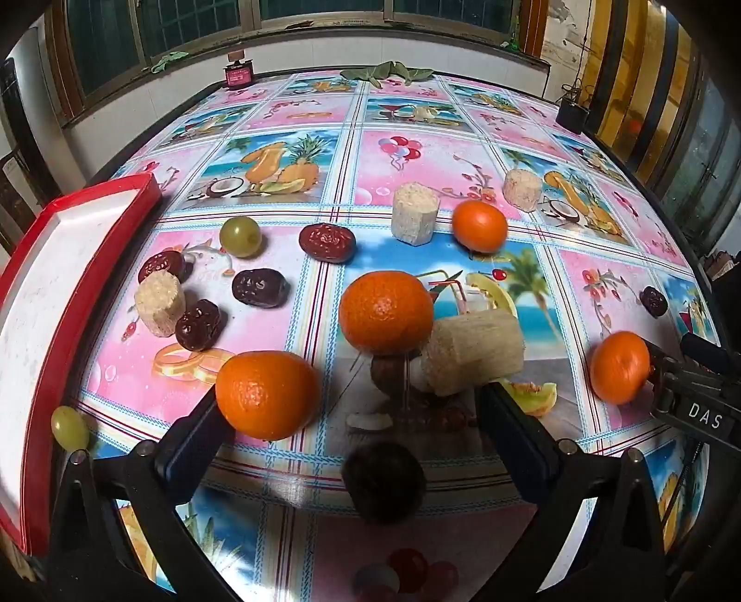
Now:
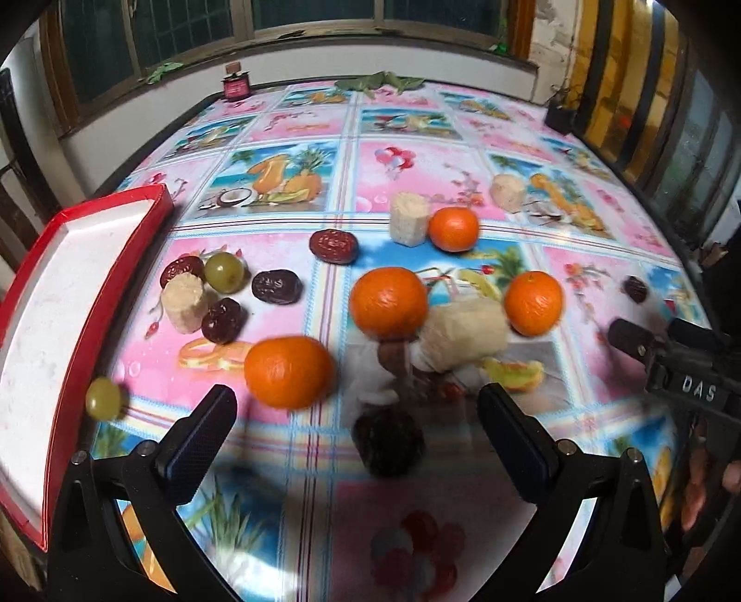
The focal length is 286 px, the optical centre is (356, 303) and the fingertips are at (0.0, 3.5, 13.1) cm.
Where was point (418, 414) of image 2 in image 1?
[414, 443]
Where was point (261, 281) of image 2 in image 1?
[242, 281]
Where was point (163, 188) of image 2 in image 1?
[150, 177]
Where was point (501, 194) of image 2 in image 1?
[515, 190]
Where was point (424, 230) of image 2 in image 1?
[431, 227]
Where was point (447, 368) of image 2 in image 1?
[451, 392]
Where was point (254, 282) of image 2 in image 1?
[234, 282]
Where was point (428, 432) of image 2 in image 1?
[424, 463]
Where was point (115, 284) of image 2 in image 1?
[93, 278]
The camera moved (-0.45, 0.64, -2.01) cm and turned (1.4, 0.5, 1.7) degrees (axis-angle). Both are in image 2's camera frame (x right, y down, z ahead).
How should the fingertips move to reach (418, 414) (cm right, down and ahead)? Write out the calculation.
In image 1: (414, 443)
Lens distortion: too large to triangulate
Depth ≈ 12.1 cm
Right of the camera ≈ 2.8 cm
Down from the camera ≈ 5.0 cm
From the fingertips = (right, down, depth) − fingertips = (2.8, 5.0, 12.1) − (0.0, 3.5, 13.1) = (2.8, 1.5, -1.0) cm
Would the fingertips close on that exact spot? maybe
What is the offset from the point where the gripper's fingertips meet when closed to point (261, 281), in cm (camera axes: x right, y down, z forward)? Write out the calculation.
In image 1: (242, 281)
Lens distortion: too large to triangulate
Depth ≈ 15.0 cm
Right of the camera ≈ -5.2 cm
Down from the camera ≈ -1.2 cm
From the fingertips = (right, down, depth) − fingertips = (-5.2, -1.2, 15.0) − (0.0, 3.5, 13.1) = (-5.2, -4.7, 1.9) cm
Would the fingertips close on that exact spot? no
